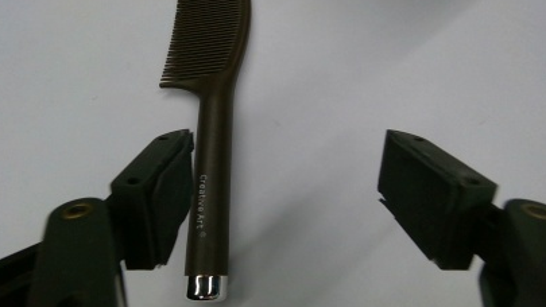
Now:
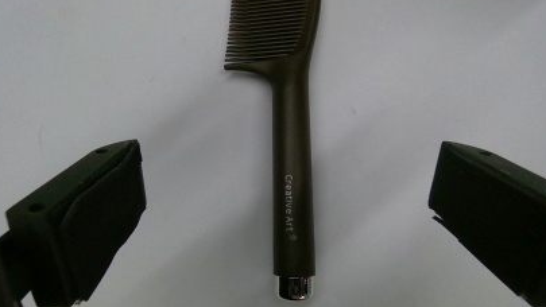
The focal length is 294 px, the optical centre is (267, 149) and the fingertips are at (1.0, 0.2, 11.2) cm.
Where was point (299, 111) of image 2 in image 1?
[221, 119]
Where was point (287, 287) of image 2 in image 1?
[195, 287]
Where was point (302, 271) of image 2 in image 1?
[211, 269]
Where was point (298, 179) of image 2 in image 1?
[215, 180]
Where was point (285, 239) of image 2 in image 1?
[196, 236]
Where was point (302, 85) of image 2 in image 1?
[227, 97]
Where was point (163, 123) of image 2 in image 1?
[99, 136]
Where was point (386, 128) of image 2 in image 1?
[307, 137]
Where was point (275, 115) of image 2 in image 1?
[199, 123]
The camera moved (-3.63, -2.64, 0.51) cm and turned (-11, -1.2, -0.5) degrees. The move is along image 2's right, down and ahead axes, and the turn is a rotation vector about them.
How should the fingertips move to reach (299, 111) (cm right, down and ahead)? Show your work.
Match in image 1: (221, 119)
Lens distortion: small
With the camera's turn undone = (221, 119) rotated by (11, 1.2, 0.5) degrees = (226, 60)
Shift in x = 226 - 299 = -73 px
Pixels from centre = 226 - 267 = -41 px
Depth = (focal length × move right - pixels from centre × move ahead) / shift = (294 × (-3.63) - (-41) × 0.51) / (-73) = (-1067.22 - (-20.91)) / (-73) = -1046.31 / (-73) = 14.3 cm
Right of the camera = (x - centre x) × depth / focal length = (299 - 267) × 14.3 / 294 = 1.6 cm
Down from the camera = (y - centre y) × depth / focal length = (111 - 149) × 14.3 / 294 = -1.8 cm
Offset = (right, down, depth) - fingertips = (1.6, -1.8, 14.3) - (1.0, 0.2, 11.2) = (0.6, -2.0, 3.1) cm
Between the fingers? no
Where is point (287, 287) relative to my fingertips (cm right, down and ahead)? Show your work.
Match in image 1: (195, 287)
Lens distortion: small
With the camera's turn undone = (195, 287) rotated by (11, 1.2, 0.5) degrees = (205, 222)
Shift in x = 205 - 287 = -82 px
Pixels from centre = 205 - 267 = -62 px
Depth = (focal length × move right - pixels from centre × move ahead) / shift = (294 × (-3.63) - (-62) × 0.51) / (-82) = (-1067.22 - (-31.62)) / (-82) = -1035.6 / (-82) = 12.6 cm
Right of the camera = (x - centre x) × depth / focal length = (287 - 267) × 12.6 / 294 = 0.9 cm
Down from the camera = (y - centre y) × depth / focal length = (287 - 149) × 12.6 / 294 = 5.9 cm
Offset = (right, down, depth) - fingertips = (0.9, 5.9, 12.6) - (1.0, 0.2, 11.2) = (-0.1, 5.7, 1.4) cm
Between the fingers? no
